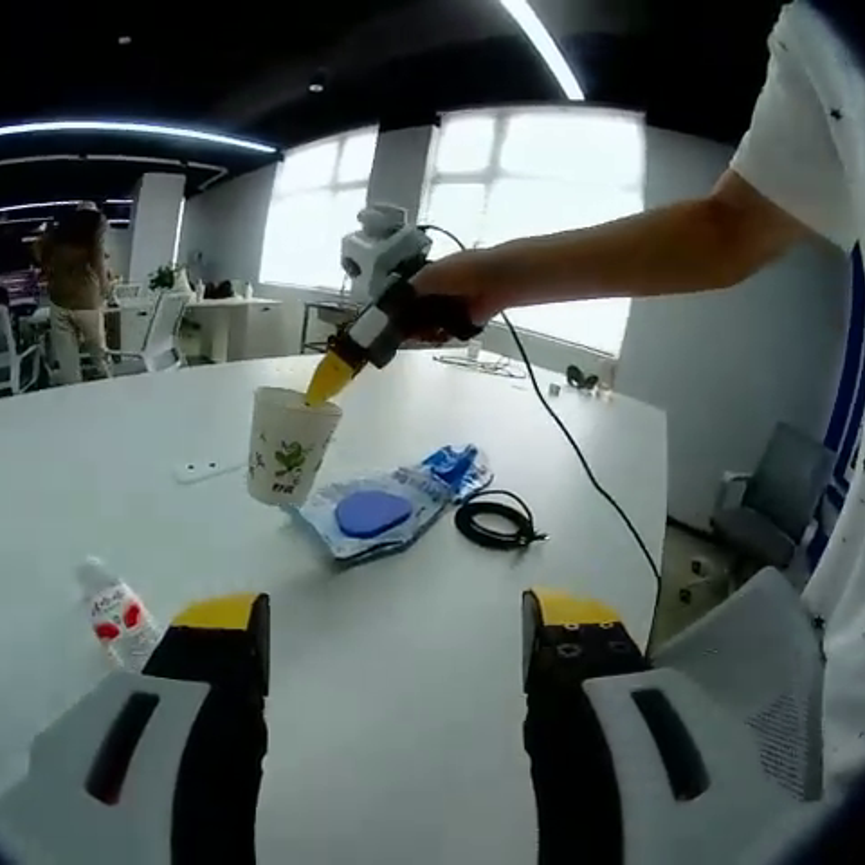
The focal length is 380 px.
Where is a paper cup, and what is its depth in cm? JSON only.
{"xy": [291, 433], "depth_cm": 26.4}
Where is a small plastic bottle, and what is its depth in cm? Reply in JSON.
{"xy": [123, 622], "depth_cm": 19.0}
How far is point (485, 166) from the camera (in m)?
2.37
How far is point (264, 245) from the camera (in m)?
4.26
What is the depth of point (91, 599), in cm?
19.8
